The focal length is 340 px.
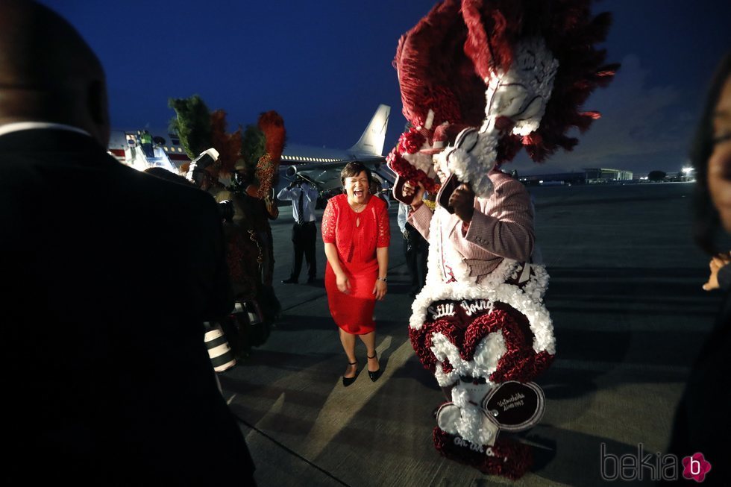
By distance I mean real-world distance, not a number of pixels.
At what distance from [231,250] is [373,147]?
1082 inches

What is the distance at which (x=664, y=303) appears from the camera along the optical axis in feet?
12.6

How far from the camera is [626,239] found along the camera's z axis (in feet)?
24.7

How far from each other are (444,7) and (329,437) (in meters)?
2.34

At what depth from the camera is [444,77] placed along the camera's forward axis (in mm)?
1612

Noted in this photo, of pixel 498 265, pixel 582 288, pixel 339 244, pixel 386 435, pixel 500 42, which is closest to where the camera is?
pixel 500 42

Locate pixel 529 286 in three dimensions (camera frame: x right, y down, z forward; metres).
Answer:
(0.77, 0.20, 1.62)

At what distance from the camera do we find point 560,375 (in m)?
2.58

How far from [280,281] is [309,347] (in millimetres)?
2412

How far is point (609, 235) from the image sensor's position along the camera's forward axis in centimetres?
817

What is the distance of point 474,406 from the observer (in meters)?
1.70

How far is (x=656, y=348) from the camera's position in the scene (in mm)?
2941

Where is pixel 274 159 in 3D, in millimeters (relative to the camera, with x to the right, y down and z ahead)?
(-1070, -987, 4035)

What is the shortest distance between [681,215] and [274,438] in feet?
46.5

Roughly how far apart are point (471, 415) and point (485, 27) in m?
1.72

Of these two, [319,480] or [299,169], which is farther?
[299,169]

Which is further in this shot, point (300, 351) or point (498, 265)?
point (300, 351)

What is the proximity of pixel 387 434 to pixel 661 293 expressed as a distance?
410 cm

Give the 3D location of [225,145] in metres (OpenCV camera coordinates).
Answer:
(-1.59, -1.12, 3.88)

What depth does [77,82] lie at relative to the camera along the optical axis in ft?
2.29

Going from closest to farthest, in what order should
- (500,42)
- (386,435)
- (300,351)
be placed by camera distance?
(500,42)
(386,435)
(300,351)

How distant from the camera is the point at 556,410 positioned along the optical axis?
86.6 inches

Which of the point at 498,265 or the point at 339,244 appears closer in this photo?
the point at 498,265
